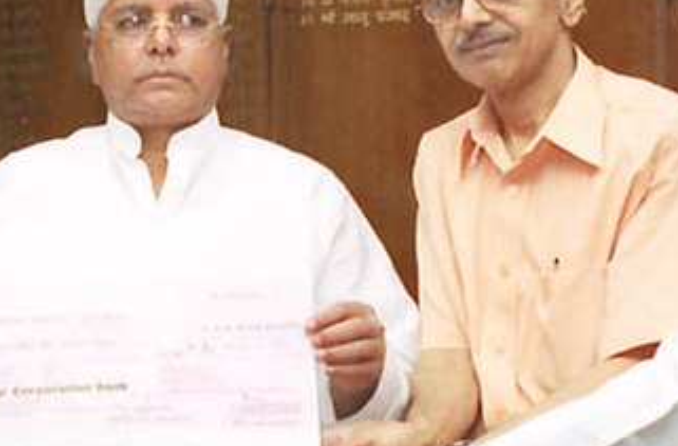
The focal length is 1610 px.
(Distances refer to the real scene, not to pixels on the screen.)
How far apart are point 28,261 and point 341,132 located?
77.9 inches

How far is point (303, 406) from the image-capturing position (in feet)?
6.40

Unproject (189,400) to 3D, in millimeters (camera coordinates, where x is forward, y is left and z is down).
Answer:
(1925, 180, 213)

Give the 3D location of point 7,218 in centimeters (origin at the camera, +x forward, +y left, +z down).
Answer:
(232, 48, -1)

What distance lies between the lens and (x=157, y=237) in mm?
1950

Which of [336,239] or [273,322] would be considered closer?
[273,322]

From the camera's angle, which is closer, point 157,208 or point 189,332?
point 189,332

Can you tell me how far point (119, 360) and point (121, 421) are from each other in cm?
7

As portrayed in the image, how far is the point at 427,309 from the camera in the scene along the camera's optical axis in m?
2.34

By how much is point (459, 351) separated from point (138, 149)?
54cm

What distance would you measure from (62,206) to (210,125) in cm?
24

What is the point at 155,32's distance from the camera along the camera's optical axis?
2.28 metres

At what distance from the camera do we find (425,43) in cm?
379

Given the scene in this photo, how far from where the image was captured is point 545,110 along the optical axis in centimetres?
227

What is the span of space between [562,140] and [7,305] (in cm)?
78

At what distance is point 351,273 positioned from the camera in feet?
7.66

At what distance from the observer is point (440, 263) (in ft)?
7.65

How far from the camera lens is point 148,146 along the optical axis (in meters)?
2.33

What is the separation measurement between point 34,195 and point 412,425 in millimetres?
644

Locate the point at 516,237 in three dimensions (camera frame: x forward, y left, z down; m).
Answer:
(2.25, -0.24, 0.02)
